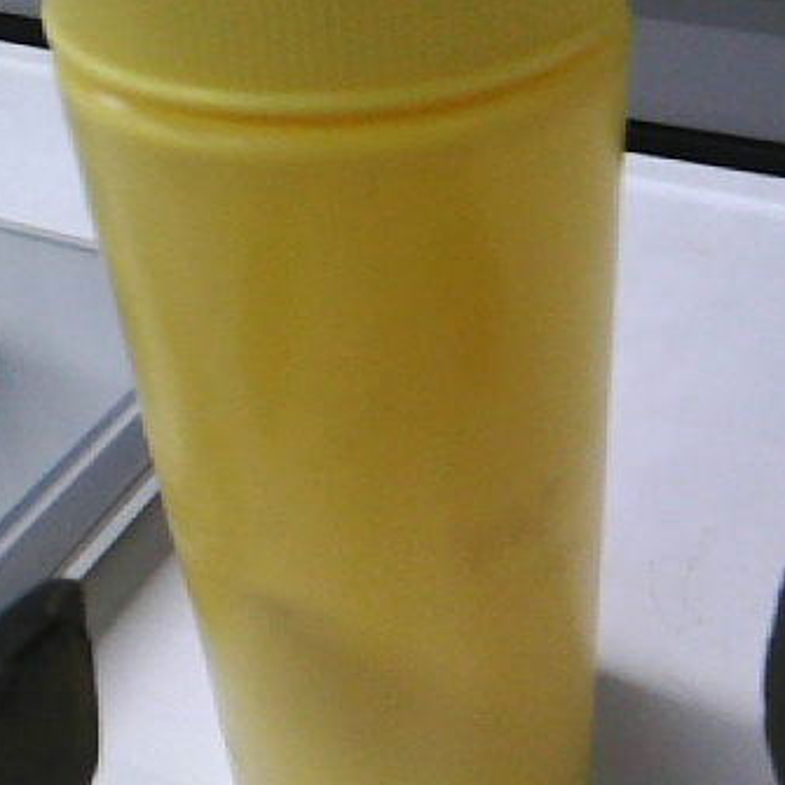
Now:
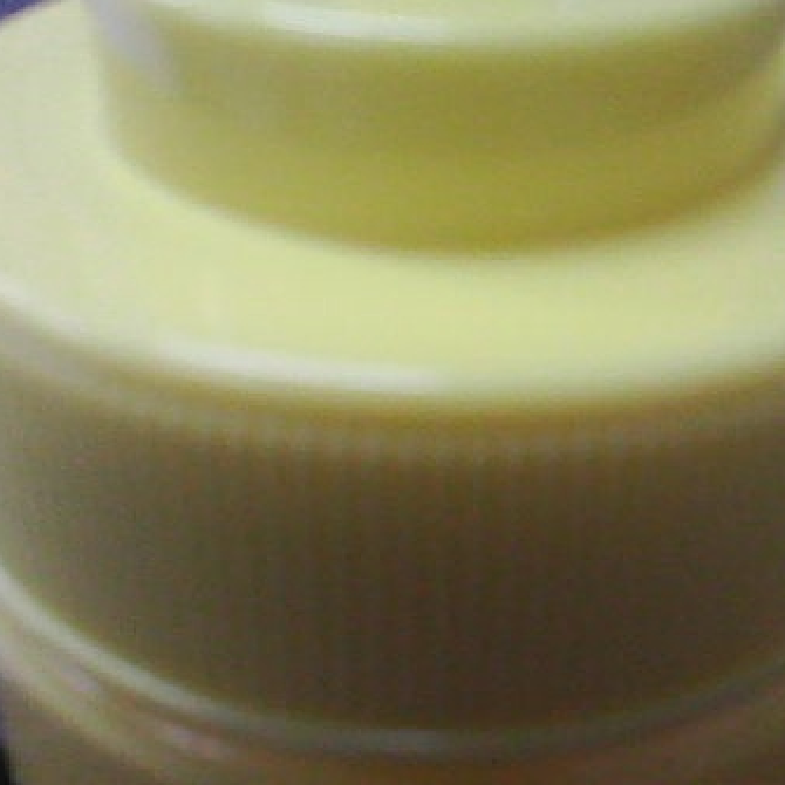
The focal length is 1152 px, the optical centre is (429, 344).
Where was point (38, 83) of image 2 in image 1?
out of view
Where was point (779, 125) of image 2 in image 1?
out of view
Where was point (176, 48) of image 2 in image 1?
out of view
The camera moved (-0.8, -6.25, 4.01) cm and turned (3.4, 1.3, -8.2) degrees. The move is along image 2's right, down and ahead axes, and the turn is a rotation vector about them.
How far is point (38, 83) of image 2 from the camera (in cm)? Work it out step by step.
Same point in image 1: out of view, so can't triangulate
Depth by eye: about 6.6 cm
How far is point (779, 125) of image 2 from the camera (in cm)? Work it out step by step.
Same point in image 1: out of view, so can't triangulate
Depth by eye: about 7.0 cm
